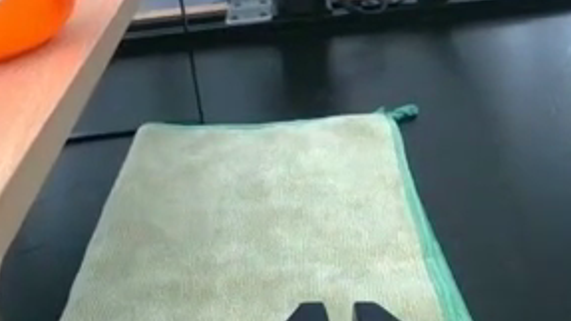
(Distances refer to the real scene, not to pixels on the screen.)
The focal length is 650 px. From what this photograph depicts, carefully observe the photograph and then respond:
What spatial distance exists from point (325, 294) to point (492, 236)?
0.104m

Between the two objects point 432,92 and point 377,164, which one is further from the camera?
point 432,92

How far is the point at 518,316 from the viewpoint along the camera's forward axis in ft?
0.971

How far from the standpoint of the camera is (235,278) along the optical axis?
0.334 m

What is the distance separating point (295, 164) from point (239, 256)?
0.104 metres

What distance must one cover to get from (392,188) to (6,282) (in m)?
0.235

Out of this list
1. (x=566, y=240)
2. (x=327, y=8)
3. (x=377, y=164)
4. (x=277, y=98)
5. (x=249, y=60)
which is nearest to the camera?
(x=566, y=240)

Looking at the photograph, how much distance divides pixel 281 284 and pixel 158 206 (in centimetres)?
11.8

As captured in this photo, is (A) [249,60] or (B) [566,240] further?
(A) [249,60]

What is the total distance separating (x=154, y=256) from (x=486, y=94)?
0.300 m

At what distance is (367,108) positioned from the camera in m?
0.514

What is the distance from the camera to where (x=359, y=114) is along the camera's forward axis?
50.8 centimetres

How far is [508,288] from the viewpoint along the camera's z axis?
314mm

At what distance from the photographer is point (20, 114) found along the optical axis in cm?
19.4

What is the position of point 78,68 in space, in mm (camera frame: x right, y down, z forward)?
(-73, -32, 230)

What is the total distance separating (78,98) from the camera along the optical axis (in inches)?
8.84

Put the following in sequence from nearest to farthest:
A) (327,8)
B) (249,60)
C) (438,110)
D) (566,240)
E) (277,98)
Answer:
(566,240)
(438,110)
(277,98)
(249,60)
(327,8)

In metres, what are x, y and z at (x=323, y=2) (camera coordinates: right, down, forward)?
(0.041, -0.168, 0.717)

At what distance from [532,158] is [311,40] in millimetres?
307

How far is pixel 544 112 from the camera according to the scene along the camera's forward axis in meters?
0.479

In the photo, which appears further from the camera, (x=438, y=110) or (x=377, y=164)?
(x=438, y=110)

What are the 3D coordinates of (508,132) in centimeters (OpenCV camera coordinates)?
(15.6, -1.9, 45.7)

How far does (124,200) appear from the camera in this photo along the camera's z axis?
1.378ft
